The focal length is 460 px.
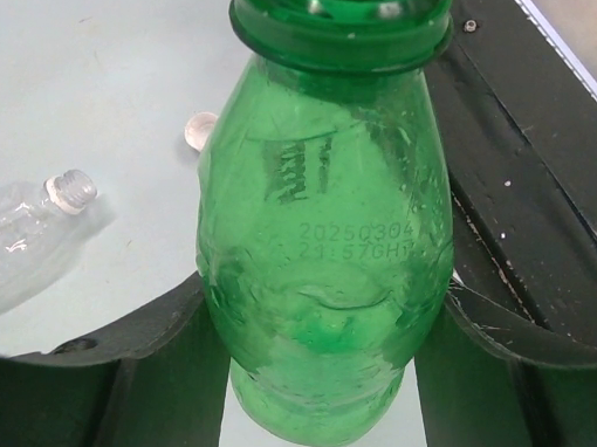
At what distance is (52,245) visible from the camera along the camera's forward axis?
380mm

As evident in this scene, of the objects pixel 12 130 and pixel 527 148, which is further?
pixel 12 130

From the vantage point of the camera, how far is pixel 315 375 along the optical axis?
3.98 inches

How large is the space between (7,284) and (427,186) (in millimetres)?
396

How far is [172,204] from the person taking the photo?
369 mm

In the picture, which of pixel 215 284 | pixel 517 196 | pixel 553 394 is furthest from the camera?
pixel 517 196

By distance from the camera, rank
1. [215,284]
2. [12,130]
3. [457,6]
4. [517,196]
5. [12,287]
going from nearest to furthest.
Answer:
[215,284], [517,196], [457,6], [12,287], [12,130]

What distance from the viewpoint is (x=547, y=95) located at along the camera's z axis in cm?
32.0

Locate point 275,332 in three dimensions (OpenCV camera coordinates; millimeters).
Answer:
(-4, 22, 94)

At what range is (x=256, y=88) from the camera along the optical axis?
81 millimetres

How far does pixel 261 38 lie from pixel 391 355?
0.071 metres

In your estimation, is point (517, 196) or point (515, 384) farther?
point (517, 196)

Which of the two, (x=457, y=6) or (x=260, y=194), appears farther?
(x=457, y=6)

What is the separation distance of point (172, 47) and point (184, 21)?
1.04 inches

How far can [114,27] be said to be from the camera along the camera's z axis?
41.7cm

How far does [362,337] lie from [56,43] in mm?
448

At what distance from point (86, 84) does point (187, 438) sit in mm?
394

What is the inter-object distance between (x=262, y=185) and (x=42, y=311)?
0.358 meters

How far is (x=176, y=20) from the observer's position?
40.5cm

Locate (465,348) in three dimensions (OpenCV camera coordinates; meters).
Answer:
(0.031, 0.023, 0.083)

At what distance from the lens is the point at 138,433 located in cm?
7.0

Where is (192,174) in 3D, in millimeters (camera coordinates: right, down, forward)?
(-84, -39, 371)

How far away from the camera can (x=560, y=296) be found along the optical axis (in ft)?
0.967
